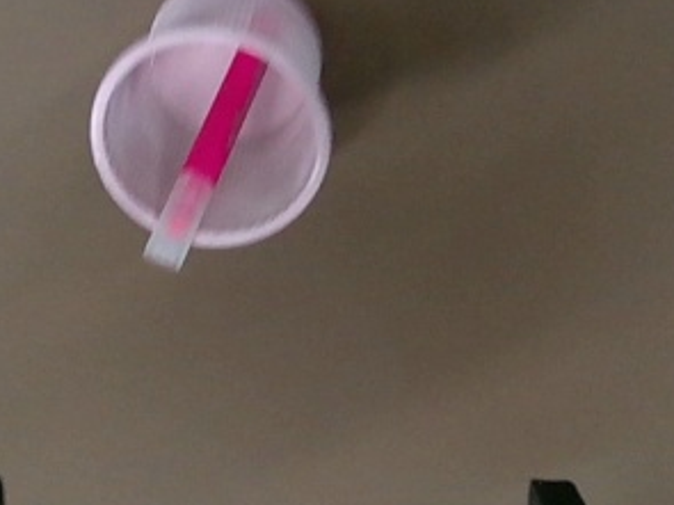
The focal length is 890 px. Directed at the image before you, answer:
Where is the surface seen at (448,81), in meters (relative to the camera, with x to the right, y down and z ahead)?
(0.053, -0.081, 0.415)

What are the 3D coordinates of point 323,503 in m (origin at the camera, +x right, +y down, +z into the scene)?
(-0.009, 0.155, 0.570)

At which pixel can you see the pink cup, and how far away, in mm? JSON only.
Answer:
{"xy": [167, 124], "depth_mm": 379}

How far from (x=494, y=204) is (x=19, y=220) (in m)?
0.24

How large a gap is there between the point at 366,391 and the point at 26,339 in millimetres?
194

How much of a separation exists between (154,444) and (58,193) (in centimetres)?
17.6

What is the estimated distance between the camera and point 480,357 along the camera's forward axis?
50.7 cm

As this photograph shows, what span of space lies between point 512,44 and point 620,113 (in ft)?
0.21

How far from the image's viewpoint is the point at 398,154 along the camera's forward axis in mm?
436

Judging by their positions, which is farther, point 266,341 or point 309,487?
point 309,487

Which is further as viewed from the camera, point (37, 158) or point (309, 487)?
point (309, 487)

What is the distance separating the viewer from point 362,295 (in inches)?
19.03

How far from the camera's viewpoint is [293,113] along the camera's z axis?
15.84 inches

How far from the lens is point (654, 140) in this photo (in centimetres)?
43.2

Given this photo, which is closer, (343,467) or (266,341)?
(266,341)

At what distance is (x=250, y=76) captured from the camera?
35.8 cm

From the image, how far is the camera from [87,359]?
0.51m

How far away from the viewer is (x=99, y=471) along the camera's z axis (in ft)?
1.82
